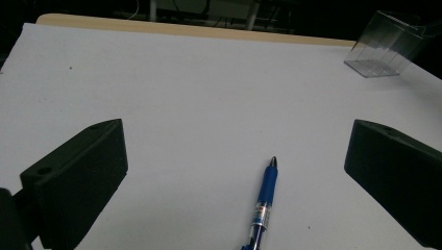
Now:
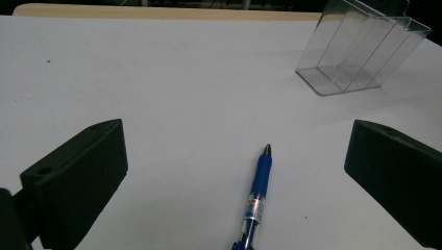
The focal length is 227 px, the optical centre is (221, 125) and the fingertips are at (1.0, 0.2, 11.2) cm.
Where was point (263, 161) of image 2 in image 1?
[269, 173]
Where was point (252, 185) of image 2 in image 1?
[259, 194]
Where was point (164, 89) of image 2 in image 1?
[176, 99]
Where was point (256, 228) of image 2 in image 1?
[263, 234]
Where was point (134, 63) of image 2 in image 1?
[150, 74]
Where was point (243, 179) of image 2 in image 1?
[250, 187]
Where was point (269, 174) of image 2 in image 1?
[275, 184]
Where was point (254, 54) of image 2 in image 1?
[260, 72]
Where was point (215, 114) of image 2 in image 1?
[223, 125]
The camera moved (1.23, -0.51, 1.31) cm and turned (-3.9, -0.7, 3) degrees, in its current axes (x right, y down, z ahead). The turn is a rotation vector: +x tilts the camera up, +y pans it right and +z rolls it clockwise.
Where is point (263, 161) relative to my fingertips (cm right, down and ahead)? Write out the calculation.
Match in image 1: (269, 173)
Lens distortion: small, but the shift is too small to rely on once the turn is undone
Estimated depth ≈ 19.0 cm
Right of the camera = (x − centre x) × depth ÷ focal length = (263 − 221) × 19.0 ÷ 227 = 3.5 cm
Down from the camera = (y − centre y) × depth ÷ focal length = (161 − 125) × 19.0 ÷ 227 = 3.0 cm
Offset = (right, down, depth) − fingertips = (3.5, 3.0, 19.0) − (1.0, 0.2, 11.2) = (2.5, 2.8, 7.8) cm
Would closing now pinch that exact spot? no
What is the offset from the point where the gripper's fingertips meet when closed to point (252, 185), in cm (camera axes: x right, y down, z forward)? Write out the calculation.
Match in image 1: (259, 194)
Lens distortion: small
With the camera's turn undone = (259, 194) rotated by (3.9, 0.7, -3) degrees = (264, 175)
Parallax in x = 264 − 252 = 12 px
Pixels from centre = 264 − 221 = 43 px
Depth = (focal length × move right − pixels from centre × move ahead) ÷ parallax = (227 × 1.23 − 43 × 1.31) ÷ 12 = (279.21 − 56.33) ÷ 12 = 222.88 ÷ 12 = 18.6 cm
Right of the camera = (x − centre x) × depth ÷ focal length = (252 − 221) × 18.6 ÷ 227 = 2.5 cm
Down from the camera = (y − centre y) × depth ÷ focal length = (185 − 125) × 18.6 ÷ 227 = 4.9 cm
Offset = (right, down, depth) − fingertips = (2.5, 4.9, 18.6) − (1.0, 0.2, 11.2) = (1.5, 4.7, 7.4) cm
Would closing now pinch that exact spot? no
